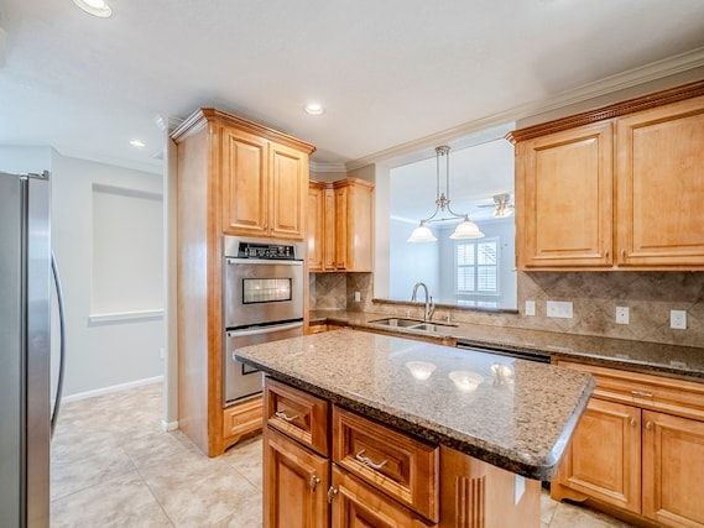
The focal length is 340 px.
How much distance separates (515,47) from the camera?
1.94 m

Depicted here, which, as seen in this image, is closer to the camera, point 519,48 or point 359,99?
point 519,48

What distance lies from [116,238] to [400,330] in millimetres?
3582

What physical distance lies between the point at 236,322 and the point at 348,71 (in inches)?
77.5

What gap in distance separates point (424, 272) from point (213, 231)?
7.59 m

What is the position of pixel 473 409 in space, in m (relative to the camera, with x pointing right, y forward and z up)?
(0.34, 0.91, -0.40)

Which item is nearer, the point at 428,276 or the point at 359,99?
the point at 359,99

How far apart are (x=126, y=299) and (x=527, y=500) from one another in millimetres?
4553

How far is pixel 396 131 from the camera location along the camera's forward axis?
3.19 metres

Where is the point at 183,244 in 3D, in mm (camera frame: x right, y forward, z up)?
(-1390, 2856, 164)

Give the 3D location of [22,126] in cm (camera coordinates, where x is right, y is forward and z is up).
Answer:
(-292, 312, 122)

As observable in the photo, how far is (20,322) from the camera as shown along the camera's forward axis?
1091 mm

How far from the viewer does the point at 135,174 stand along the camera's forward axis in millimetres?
4176

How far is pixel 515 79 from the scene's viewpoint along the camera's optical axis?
2.27 metres

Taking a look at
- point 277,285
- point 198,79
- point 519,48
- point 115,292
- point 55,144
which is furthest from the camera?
point 115,292

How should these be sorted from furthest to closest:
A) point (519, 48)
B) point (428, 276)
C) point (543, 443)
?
point (428, 276), point (519, 48), point (543, 443)

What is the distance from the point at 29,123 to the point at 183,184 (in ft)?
5.04

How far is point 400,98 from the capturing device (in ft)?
8.39

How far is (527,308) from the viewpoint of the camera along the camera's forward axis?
2.64 meters

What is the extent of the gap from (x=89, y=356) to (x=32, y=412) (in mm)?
3344

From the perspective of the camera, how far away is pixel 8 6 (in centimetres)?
175

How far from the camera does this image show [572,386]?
3.55ft

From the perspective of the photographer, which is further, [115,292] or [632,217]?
[115,292]
